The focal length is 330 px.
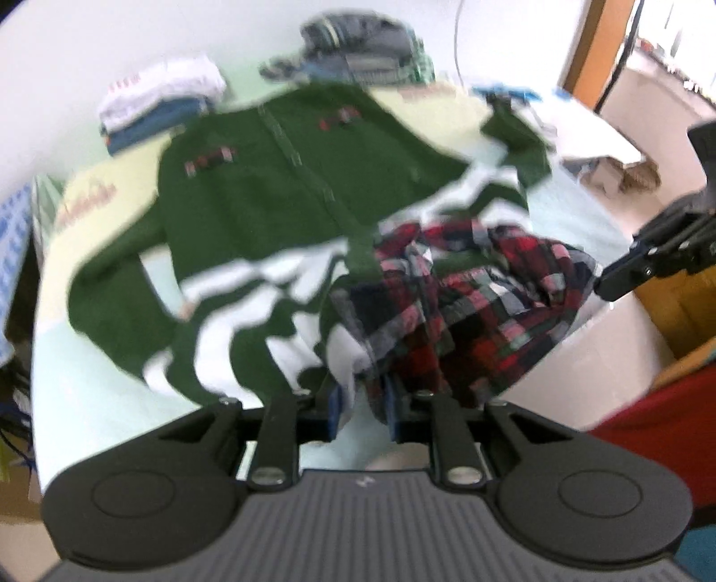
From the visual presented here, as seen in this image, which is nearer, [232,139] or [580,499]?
[580,499]

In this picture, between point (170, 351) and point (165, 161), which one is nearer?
point (170, 351)

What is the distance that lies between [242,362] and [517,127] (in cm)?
45.5

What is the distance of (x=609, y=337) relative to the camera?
1190 millimetres

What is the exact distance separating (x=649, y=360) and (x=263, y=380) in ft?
5.506

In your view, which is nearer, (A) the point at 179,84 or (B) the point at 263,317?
(B) the point at 263,317

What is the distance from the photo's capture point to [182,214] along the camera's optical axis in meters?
0.322

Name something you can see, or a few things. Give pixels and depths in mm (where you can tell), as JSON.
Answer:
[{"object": "green cardigan", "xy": [278, 188], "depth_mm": 350}, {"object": "plaid shirt", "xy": [470, 286]}, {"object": "bed", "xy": [103, 403], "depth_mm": 217}]

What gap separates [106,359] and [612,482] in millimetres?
354

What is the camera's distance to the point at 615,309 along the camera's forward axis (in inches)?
49.83

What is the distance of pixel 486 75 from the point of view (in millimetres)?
927

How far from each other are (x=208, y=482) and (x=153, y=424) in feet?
0.741

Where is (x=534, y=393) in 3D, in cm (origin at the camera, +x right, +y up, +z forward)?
(59.8, -34.5, 106.5)

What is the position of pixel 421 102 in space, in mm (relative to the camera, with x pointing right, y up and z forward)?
(91, 342, 508)

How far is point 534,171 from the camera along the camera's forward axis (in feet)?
1.212

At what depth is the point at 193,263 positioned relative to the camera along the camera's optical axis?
0.950 feet

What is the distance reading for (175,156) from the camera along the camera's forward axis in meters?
0.389

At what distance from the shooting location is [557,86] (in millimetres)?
1086
